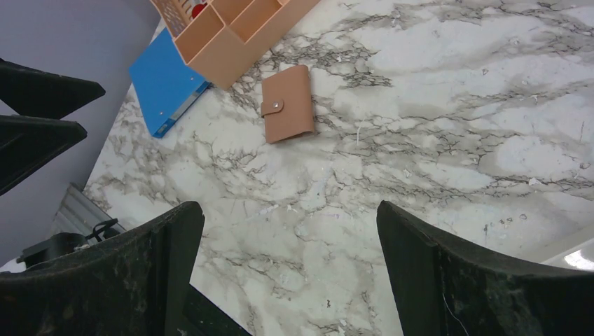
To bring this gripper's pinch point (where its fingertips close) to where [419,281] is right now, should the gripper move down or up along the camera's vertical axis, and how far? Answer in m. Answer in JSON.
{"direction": "down", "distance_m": 0.017}

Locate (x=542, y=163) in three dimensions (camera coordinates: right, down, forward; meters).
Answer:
(0.245, -0.006, 0.302)

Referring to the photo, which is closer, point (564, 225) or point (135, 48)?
point (564, 225)

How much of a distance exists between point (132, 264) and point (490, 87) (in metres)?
0.383

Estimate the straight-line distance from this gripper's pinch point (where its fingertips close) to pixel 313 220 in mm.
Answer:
256

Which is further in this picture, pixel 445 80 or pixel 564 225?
pixel 445 80

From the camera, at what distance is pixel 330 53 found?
443mm

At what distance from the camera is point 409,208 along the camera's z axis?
1.148 ft

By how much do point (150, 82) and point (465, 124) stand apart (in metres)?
0.563

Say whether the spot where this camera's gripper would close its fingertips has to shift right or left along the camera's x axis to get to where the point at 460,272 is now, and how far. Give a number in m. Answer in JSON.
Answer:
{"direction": "right", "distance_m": 0.044}

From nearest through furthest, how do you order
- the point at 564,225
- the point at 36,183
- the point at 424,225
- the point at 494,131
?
the point at 424,225, the point at 564,225, the point at 494,131, the point at 36,183

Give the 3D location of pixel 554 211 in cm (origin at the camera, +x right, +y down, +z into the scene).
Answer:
(24.7, 4.0, 29.0)

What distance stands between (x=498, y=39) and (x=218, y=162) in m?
0.412

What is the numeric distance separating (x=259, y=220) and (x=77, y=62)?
511mm

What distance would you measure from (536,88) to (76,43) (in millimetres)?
758

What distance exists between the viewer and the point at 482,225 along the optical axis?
314mm

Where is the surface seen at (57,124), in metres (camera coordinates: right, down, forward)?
(-0.175, -0.033, 0.218)

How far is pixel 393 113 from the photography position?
38.2 cm

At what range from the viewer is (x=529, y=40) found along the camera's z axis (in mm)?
331

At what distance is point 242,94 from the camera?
50.3cm

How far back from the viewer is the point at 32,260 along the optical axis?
406 millimetres

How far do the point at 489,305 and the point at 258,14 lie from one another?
1.637 ft

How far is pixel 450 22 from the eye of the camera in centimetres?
37.5

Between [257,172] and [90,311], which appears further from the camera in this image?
[257,172]

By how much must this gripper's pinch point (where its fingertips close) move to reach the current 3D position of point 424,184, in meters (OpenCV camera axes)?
(0.150, -0.002, 0.198)

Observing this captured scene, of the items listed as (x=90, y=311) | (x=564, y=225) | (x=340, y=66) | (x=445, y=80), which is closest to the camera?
(x=90, y=311)

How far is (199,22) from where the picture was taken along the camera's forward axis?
463mm
